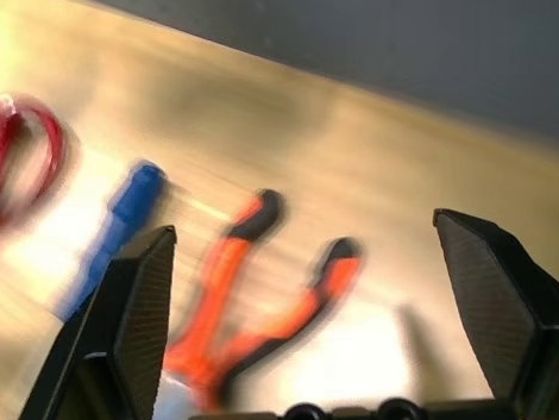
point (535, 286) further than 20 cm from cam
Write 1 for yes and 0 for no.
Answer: 0
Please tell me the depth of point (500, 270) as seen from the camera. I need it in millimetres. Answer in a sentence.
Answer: The camera sees point (500, 270) at a depth of 90 mm.
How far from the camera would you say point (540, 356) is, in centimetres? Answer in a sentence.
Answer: Point (540, 356) lies at roughly 7.8 cm from the camera.
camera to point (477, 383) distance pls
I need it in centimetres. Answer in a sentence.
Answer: In this image, the depth of point (477, 383) is roughly 21.6 cm.
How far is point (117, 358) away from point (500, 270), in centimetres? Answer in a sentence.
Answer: The actual distance between point (117, 358) and point (500, 270) is close to 7.2 cm.
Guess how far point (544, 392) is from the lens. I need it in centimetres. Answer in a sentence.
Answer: Relative to the camera, point (544, 392) sits at a depth of 8.2 cm.
